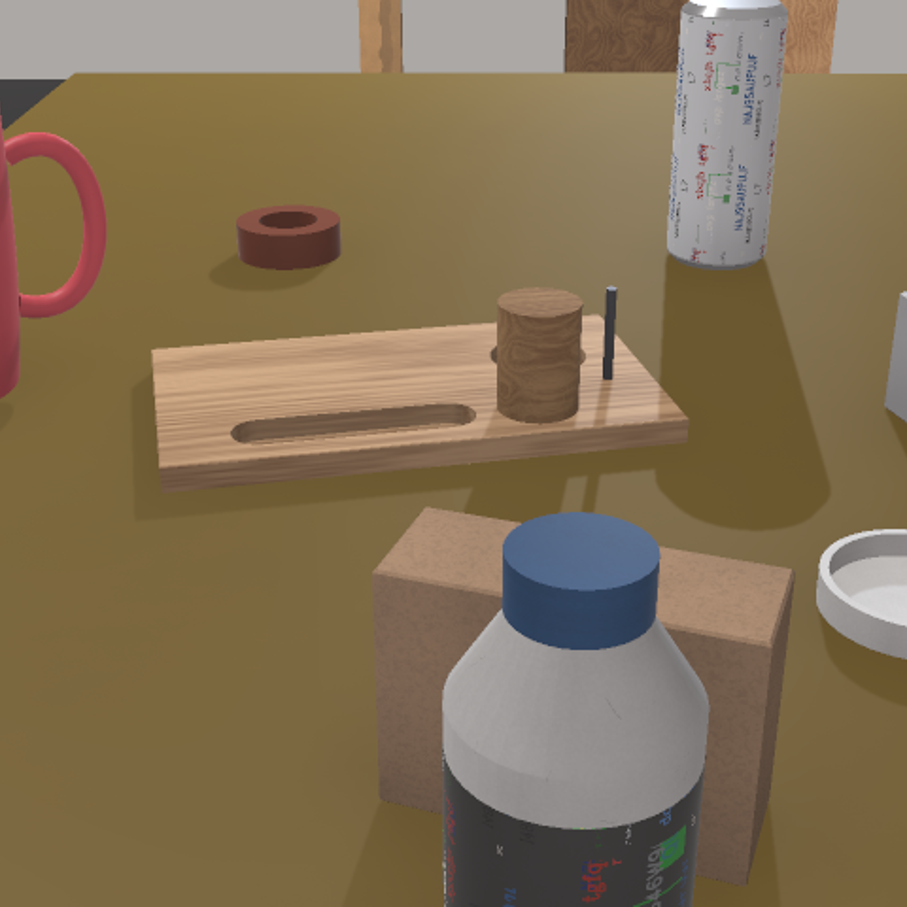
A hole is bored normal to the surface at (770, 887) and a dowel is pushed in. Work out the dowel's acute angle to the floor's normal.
0 deg
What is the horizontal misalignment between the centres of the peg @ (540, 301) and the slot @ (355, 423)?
3 in
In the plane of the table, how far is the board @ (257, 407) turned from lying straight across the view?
12 deg
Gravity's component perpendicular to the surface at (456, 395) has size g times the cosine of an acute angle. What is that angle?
2 deg
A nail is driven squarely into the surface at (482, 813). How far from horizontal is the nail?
0 deg
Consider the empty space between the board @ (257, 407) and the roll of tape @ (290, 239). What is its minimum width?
5 in
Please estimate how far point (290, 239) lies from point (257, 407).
8 in
